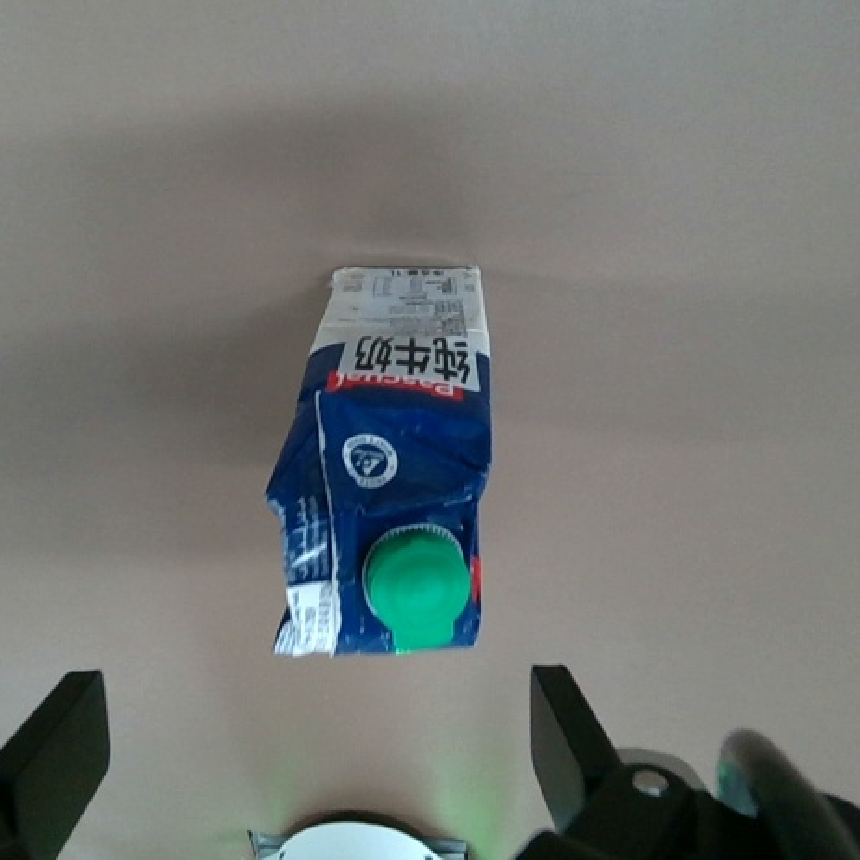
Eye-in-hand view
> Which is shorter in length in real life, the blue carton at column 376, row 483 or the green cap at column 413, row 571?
The green cap
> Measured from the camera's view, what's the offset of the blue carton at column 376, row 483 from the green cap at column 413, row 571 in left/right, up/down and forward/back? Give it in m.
Left: 0.011 metres / up: 0.025 metres / forward: 0.003 metres
